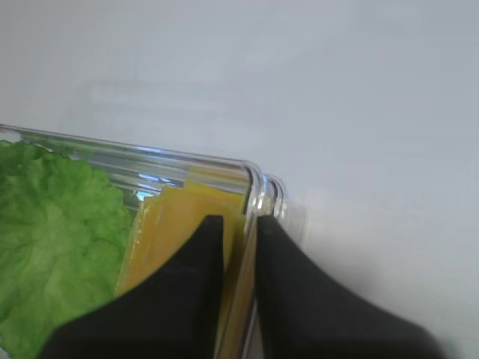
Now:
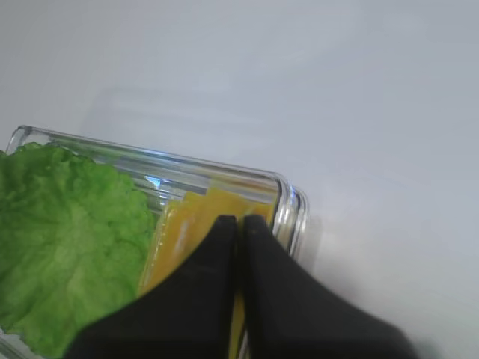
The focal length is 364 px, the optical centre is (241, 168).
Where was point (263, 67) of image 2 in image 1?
[241, 53]
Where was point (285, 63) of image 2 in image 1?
[264, 47]
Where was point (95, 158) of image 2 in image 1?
[70, 155]
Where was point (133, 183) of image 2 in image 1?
[108, 179]
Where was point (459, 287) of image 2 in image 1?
[449, 274]
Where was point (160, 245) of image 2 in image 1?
[137, 243]
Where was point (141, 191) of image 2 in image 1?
[116, 186]
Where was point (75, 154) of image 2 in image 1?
[50, 151]
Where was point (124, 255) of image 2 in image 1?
[102, 254]
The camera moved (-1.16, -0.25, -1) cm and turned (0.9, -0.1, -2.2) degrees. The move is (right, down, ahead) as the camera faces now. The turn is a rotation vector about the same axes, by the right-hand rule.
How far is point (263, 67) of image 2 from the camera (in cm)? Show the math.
Match in image 1: (241, 53)
Lens distortion: small
Without the rotation = (241, 53) rotated by (-0.9, 0.1, 2.2) degrees = (246, 59)
Parallax in x = 246 - 263 = -17 px
Pixels from centre = 246 - 241 = 5 px
Depth = (focal length * move right - pixels from centre * move ahead) / parallax = (364 * (-1.16) - 5 * (-1)) / (-17) = (-422.24 - (-5)) / (-17) = -417.24 / (-17) = 24.5 cm
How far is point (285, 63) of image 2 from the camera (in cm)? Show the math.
Match in image 1: (264, 47)
Lens distortion: small
Without the rotation = (264, 47) rotated by (-0.9, 0.1, 2.2) degrees = (269, 54)
Parallax in x = 269 - 285 = -16 px
Pixels from centre = 269 - 241 = 28 px
Depth = (focal length * move right - pixels from centre * move ahead) / parallax = (364 * (-1.16) - 28 * (-1)) / (-16) = (-422.24 - (-28)) / (-16) = -394.24 / (-16) = 24.6 cm
